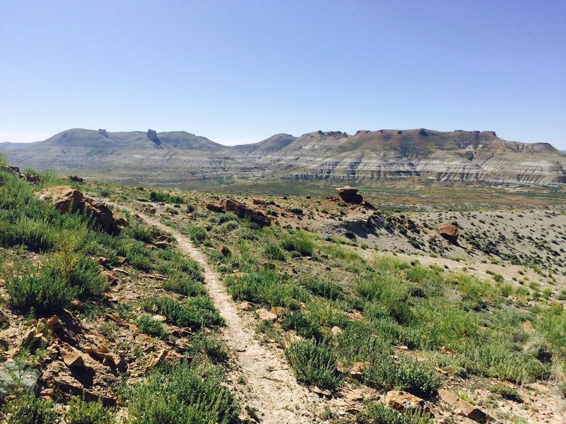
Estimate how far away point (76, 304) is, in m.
5.38
